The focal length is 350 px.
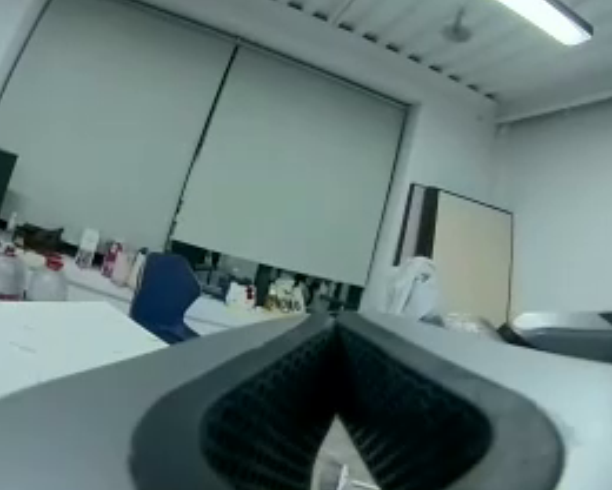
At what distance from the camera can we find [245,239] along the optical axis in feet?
10.715

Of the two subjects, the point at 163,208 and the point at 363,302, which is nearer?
the point at 163,208

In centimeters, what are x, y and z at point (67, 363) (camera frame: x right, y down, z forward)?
(-61.3, 33.7, 86.8)

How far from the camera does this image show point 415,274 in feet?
8.586

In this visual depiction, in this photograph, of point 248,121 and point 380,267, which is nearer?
point 248,121

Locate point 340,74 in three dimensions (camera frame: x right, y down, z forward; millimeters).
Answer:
(326, -1654, 3176)

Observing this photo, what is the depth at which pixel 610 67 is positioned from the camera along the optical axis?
211.3 centimetres

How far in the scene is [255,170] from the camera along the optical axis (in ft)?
10.472

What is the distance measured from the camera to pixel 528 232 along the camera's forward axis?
3.179 metres

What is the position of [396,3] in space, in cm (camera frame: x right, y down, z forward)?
(70.3, -184.6, 226.7)

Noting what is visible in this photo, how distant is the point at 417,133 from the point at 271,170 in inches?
59.19

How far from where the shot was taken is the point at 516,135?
3402 mm

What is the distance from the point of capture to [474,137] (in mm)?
3500

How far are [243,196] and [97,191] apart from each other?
1.282 m

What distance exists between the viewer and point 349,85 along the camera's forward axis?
10.855ft

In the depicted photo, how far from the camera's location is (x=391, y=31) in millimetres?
2700

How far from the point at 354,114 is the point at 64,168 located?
108.37 inches

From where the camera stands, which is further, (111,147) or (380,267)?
(380,267)

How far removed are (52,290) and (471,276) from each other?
131.23 inches

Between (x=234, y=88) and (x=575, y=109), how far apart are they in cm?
335.8

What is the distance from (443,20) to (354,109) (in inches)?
50.65
